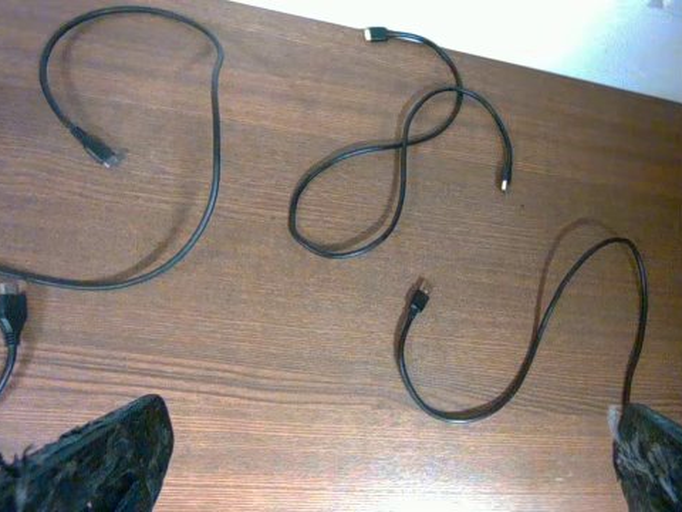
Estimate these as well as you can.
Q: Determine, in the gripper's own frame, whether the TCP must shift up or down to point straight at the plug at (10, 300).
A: down
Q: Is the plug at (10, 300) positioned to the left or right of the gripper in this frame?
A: left
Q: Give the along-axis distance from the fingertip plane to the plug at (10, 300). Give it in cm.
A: about 25.0 centimeters
